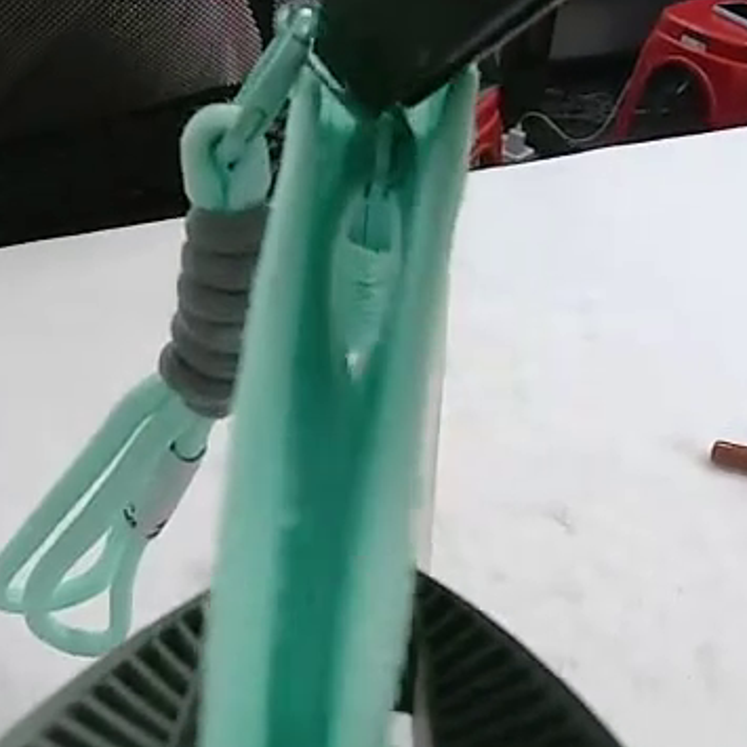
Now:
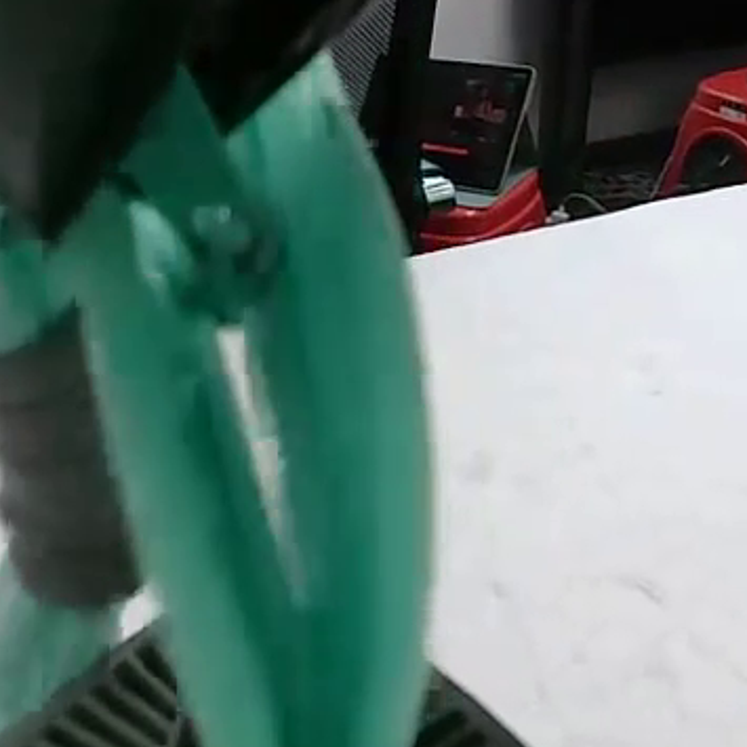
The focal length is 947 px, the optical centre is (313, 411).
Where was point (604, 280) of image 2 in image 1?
[551, 226]
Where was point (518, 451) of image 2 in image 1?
[460, 387]
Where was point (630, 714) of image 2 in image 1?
[539, 625]
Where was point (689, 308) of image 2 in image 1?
[625, 258]
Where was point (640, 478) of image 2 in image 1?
[566, 418]
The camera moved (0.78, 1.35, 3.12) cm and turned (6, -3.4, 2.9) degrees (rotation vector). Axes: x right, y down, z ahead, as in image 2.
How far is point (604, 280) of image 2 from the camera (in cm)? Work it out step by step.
In image 1: (551, 226)
Lens distortion: small
Corrected for the turn = (551, 226) rotated by (-6, 3.4, -2.9) degrees = (600, 312)
Disparity in y = 312 - 280 = 32 px
Pixels from centre = 312 - 411 = -99 px
Depth = (focal length * move down - pixels from centre * move ahead) / disparity = (947 * 1.35 - (-99) * 3.12) / 32 = (1278.45 - (-308.88)) / 32 = 1587.33 / 32 = 49.6 cm
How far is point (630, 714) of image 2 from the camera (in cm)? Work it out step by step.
In image 1: (539, 625)
Lens distortion: small
Corrected for the turn = (539, 625) rotated by (-6, 3.4, -2.9) degrees = (621, 723)
Disparity in x = 621 - 630 = -9 px, too small to triangulate
Depth ≈ 28.0 cm
